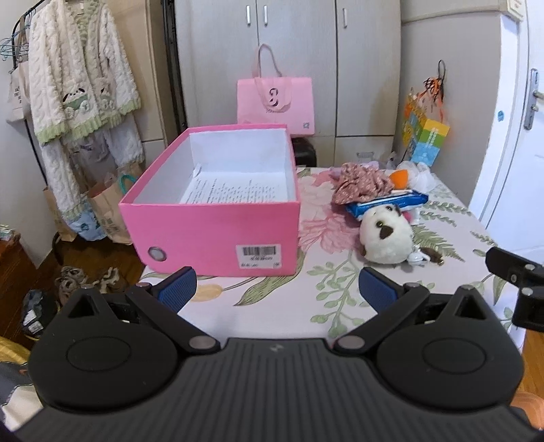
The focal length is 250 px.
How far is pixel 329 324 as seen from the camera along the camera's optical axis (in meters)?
0.248

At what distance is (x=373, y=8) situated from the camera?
83.5cm

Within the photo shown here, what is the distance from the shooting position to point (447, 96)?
732mm

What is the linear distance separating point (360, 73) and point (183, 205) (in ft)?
3.690

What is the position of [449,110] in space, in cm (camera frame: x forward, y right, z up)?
(73.8, 66.0, 37.5)

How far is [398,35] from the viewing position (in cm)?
91.4

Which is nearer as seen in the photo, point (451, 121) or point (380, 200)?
point (380, 200)

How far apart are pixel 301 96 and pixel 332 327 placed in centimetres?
93.7

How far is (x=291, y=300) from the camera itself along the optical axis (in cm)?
27.7

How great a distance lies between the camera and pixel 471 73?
0.564 m

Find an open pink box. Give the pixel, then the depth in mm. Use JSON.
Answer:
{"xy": [210, 231], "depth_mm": 264}

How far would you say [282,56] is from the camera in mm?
961

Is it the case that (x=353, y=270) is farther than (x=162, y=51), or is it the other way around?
(x=162, y=51)

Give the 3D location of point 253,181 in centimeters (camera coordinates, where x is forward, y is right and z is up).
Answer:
(50.0, -4.3, 5.5)

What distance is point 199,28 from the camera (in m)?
0.845

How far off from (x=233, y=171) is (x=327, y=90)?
0.784 metres

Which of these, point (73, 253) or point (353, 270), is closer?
point (353, 270)

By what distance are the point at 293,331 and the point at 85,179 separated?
63.34 inches
